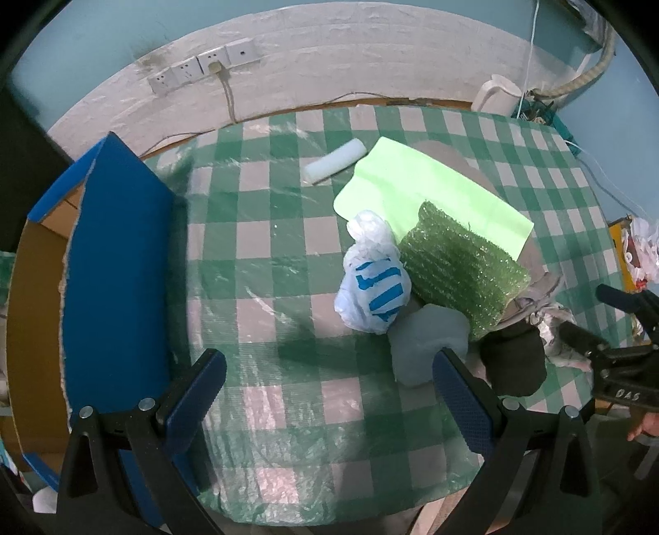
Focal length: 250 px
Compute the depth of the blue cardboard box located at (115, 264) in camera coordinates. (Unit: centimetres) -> The range from the camera to the blue cardboard box located at (115, 264) is 13.7cm.
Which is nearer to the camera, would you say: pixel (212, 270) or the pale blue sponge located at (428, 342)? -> From the camera's viewpoint, the closer of pixel (212, 270) and the pale blue sponge located at (428, 342) is the pale blue sponge located at (428, 342).
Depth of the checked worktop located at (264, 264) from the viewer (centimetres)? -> The z-distance from the camera to the checked worktop located at (264, 264) is 20.9cm.
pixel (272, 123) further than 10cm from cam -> Yes.
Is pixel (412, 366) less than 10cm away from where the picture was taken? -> No.
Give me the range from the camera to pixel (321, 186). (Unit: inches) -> The camera is separated from pixel (321, 186) by 9.2in.
